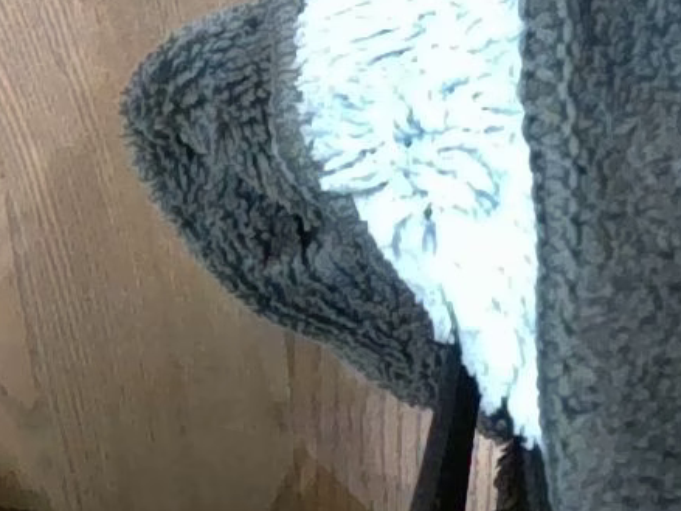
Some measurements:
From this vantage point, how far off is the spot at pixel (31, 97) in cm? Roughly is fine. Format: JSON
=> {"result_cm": 48}
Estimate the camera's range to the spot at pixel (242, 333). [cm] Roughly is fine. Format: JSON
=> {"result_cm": 51}
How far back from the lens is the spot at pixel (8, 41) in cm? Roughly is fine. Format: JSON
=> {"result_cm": 47}
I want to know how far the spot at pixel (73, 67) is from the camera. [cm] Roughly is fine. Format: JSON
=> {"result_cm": 47}
